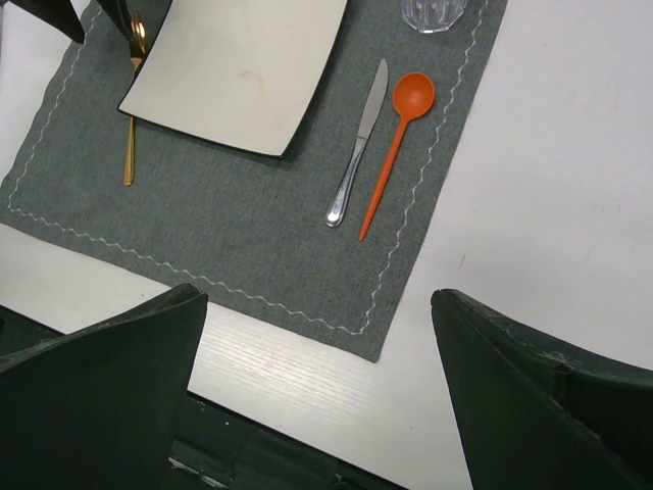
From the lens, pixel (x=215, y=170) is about 17.1 inches away.
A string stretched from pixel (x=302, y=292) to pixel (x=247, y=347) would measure 3.1 inches.
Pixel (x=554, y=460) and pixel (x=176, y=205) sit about 16.8 inches from each other.
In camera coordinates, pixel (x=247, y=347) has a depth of 15.6 inches.
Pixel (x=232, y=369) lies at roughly 15.6 inches from the camera.
